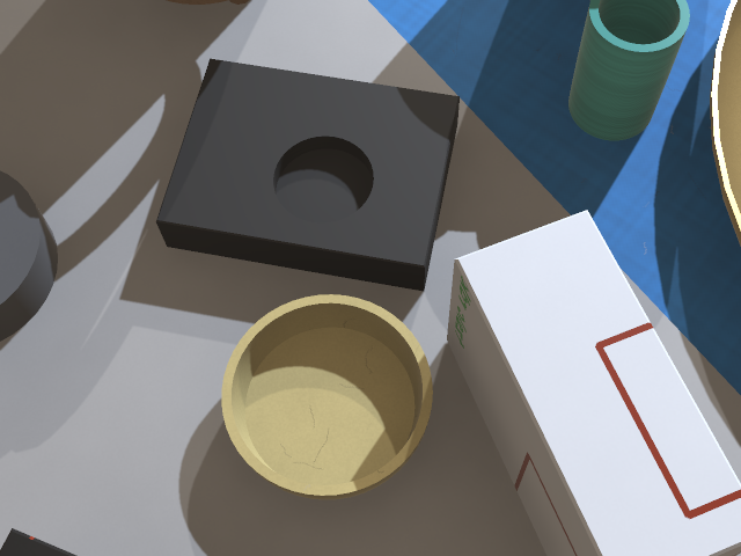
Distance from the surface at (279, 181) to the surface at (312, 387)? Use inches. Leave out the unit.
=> 3
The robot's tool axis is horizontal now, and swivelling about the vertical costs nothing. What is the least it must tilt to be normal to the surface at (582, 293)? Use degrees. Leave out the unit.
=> 90
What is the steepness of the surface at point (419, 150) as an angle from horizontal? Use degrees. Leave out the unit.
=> 0
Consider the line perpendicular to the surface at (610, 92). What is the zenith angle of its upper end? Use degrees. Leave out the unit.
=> 89
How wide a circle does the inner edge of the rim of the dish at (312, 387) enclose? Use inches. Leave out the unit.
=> 2
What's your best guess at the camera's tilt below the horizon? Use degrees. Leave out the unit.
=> 64
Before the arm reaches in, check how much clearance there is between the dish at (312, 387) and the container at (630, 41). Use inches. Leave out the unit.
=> 4
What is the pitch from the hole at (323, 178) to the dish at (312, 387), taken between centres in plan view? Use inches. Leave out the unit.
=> 3
